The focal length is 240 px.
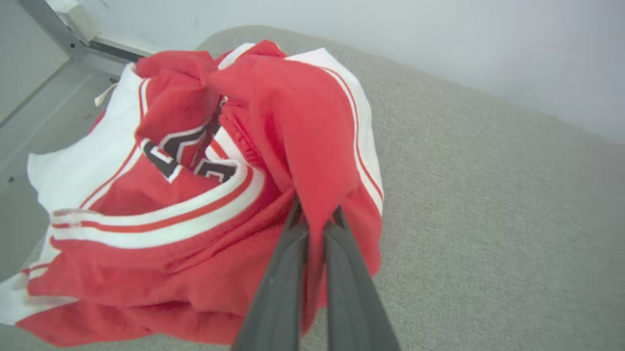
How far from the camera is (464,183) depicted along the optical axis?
8.55 inches

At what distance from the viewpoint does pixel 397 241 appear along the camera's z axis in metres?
0.187

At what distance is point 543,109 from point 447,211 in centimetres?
41.0

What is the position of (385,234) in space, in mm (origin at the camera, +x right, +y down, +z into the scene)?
(58, 39, 189)

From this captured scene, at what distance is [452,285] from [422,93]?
207 mm

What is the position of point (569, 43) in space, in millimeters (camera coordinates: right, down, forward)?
(382, -212, 323)

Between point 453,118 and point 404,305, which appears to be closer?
point 404,305

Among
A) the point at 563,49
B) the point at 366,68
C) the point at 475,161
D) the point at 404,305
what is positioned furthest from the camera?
the point at 563,49

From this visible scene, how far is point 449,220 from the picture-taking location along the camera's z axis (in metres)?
0.199

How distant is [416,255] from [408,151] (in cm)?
9.8

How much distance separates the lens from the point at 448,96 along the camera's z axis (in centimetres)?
27.7

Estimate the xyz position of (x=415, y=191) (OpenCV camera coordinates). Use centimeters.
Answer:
(9.0, 0.5, 20.8)

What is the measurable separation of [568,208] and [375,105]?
217mm

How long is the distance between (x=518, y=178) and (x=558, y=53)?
286 mm

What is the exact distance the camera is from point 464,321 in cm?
16.8

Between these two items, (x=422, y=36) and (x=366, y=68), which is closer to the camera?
(x=366, y=68)

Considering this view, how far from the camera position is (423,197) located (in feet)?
0.676

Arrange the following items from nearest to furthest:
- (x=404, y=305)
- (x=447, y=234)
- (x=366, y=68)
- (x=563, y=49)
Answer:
(x=404, y=305) → (x=447, y=234) → (x=366, y=68) → (x=563, y=49)

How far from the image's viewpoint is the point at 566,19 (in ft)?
0.990

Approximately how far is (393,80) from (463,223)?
7.05 inches

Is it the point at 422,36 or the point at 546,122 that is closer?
the point at 546,122

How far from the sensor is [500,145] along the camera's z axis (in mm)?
247

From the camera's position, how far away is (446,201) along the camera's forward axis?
0.678ft
